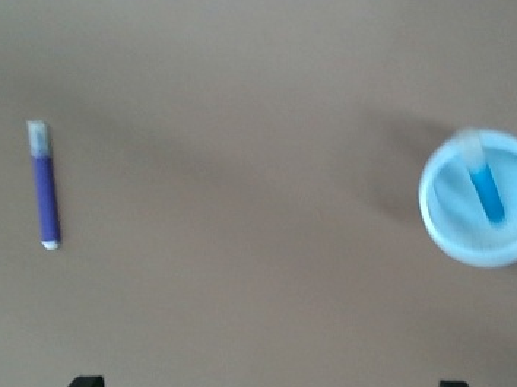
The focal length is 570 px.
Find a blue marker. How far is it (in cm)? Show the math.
Position in the image: (40, 148)
Opposite edges: (36, 122), (52, 248)
Apparent size = sqrt((52 - 36)^2 + (248 - 122)^2) = 127 px
True size: about 13.2 cm
Depth = focal length * true size / apparent size = 570 * 13.2 / 127 = 59.2 cm
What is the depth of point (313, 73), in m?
0.502
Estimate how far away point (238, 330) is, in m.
0.565
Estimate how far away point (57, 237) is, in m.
0.594
